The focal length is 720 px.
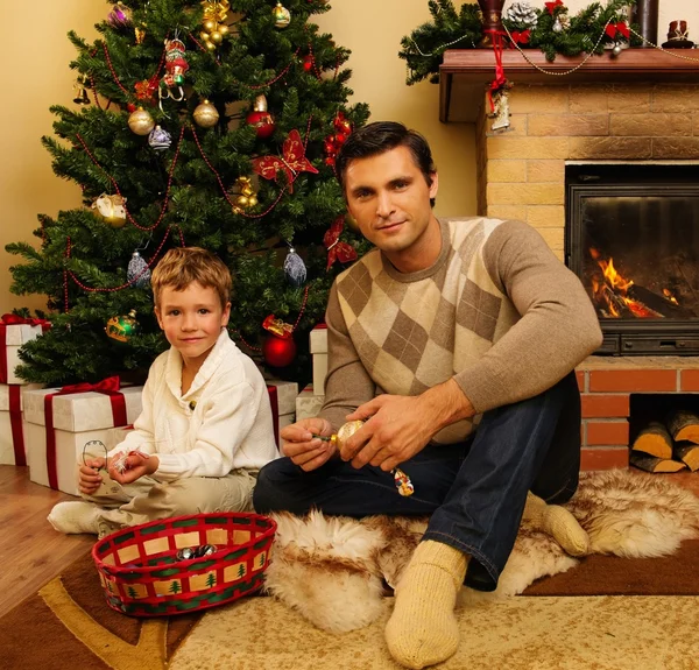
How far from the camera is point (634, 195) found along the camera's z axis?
7.78 feet

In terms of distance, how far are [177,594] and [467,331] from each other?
0.73 metres

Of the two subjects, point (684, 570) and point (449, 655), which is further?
point (684, 570)

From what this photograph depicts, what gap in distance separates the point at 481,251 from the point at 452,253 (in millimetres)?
69

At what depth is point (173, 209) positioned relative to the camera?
7.06ft

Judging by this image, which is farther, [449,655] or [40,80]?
[40,80]

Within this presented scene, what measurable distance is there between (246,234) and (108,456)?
3.16ft

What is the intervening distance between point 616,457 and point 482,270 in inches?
41.9

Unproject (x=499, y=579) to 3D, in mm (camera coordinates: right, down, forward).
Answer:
(268, 438, 1292)

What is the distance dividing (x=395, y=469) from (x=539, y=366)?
296 mm

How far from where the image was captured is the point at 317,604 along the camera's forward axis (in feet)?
3.92

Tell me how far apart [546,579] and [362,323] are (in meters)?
0.64

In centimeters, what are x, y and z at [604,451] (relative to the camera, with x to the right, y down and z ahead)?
(78, 36, 221)

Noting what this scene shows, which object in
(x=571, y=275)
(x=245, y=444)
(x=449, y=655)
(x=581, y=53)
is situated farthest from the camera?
(x=581, y=53)

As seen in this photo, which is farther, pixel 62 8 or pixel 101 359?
pixel 62 8

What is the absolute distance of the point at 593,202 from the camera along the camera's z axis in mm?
2406

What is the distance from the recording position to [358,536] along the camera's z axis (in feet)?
4.47

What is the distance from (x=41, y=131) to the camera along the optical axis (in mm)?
2879

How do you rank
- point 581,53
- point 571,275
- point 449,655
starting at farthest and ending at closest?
point 581,53
point 571,275
point 449,655

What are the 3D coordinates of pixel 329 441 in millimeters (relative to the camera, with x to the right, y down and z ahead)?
(-38, 199, 1356)

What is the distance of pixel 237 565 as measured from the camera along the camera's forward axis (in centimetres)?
122

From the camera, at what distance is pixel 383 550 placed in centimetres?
138

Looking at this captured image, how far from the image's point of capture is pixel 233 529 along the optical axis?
54.3 inches
